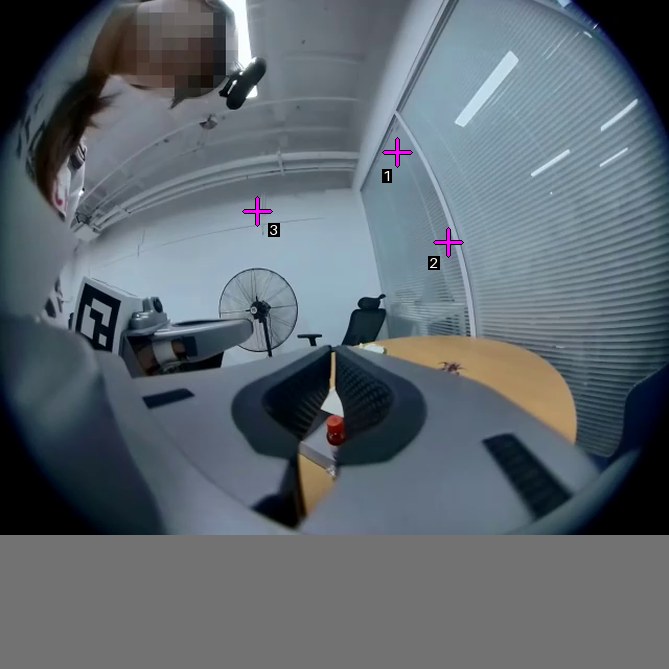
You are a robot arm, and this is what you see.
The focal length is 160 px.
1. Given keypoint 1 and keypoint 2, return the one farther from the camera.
keypoint 1
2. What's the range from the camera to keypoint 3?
about 6.7ft
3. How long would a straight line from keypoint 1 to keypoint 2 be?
about 2.9ft
